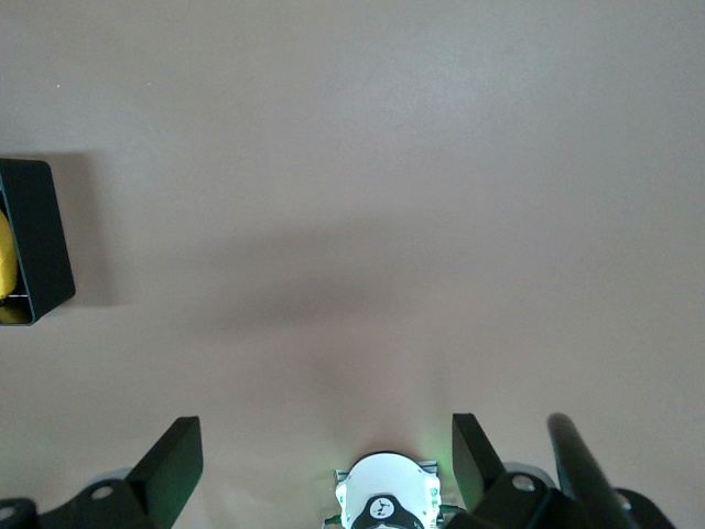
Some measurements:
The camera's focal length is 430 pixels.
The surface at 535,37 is 0.0 centimetres above the table.
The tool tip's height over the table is 49.3 centimetres.
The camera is 63.2 centimetres above the table.
